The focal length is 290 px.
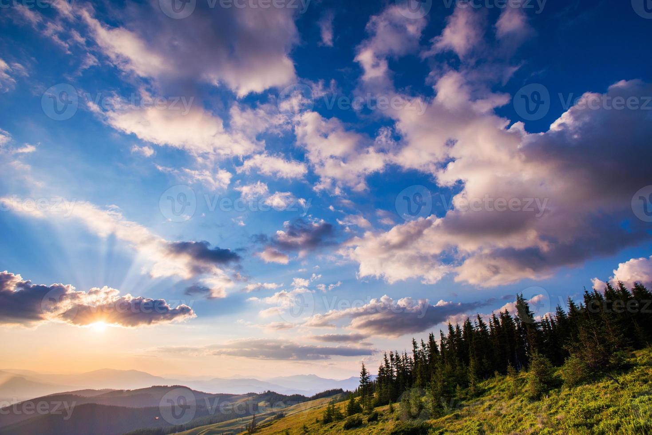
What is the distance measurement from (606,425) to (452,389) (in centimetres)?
3824

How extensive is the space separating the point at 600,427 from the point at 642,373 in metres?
18.3

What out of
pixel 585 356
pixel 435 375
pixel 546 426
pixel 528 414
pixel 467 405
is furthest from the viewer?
pixel 435 375

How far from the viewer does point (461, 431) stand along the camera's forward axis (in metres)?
31.5

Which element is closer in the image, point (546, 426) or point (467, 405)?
point (546, 426)

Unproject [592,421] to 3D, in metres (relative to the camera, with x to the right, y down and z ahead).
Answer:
(20.64, 15.84, 22.16)

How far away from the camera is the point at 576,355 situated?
3853 cm

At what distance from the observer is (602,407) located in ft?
81.1

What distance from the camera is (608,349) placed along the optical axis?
35875 millimetres

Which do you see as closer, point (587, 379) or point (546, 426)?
point (546, 426)

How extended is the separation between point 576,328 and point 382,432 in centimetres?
4719

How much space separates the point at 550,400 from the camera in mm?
31844

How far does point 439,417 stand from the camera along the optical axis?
136ft

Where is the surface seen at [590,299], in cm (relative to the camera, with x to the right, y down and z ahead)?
(5974, 1856, 6444)

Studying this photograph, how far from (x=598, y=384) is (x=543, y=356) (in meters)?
8.70

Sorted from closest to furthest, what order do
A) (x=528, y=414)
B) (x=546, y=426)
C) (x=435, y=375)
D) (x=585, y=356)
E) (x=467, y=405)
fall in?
(x=546, y=426) → (x=528, y=414) → (x=585, y=356) → (x=467, y=405) → (x=435, y=375)

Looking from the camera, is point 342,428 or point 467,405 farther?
point 342,428

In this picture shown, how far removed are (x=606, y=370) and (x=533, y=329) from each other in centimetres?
3211

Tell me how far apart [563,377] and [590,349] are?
488 cm

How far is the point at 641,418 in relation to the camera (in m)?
19.5

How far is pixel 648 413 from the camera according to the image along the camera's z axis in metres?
20.1

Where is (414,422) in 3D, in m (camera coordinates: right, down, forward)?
(13.15, 30.35, 42.34)

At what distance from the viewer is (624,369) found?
33531 mm
